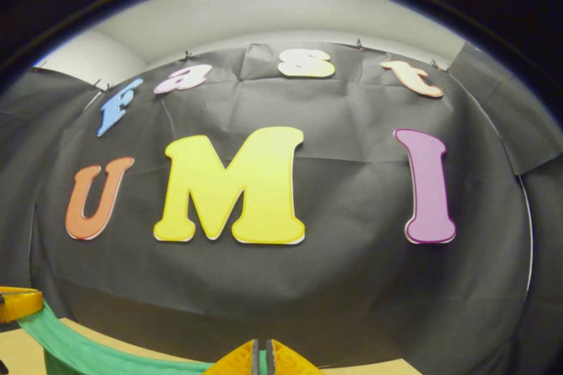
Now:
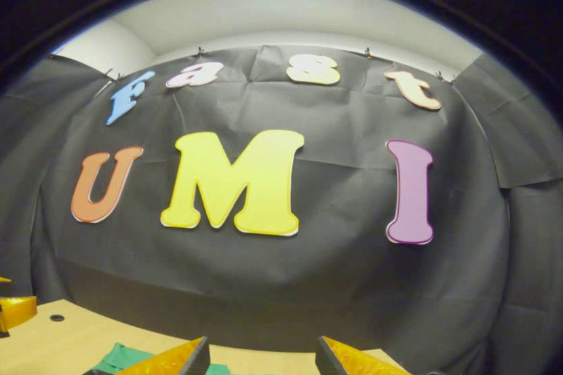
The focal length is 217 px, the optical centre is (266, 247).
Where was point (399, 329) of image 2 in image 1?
[422, 336]
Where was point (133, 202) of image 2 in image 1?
[126, 215]
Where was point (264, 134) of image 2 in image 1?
[258, 133]
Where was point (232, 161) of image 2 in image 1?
[226, 165]
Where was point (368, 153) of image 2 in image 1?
[375, 145]
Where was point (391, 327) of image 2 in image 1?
[413, 336]
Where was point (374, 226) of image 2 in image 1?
[390, 226]
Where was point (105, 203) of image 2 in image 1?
[98, 218]
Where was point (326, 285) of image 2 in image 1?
[341, 297]
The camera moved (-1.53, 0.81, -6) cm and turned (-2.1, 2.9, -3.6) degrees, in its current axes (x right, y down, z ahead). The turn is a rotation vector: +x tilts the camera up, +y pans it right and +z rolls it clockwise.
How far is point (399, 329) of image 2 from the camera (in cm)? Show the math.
Same point in image 1: (422, 336)
Lens distortion: too large to triangulate
Estimated depth ≈ 49.0 cm
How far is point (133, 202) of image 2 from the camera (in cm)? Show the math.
Same point in image 1: (126, 215)
Lens distortion: too large to triangulate
Estimated depth ≈ 52.9 cm
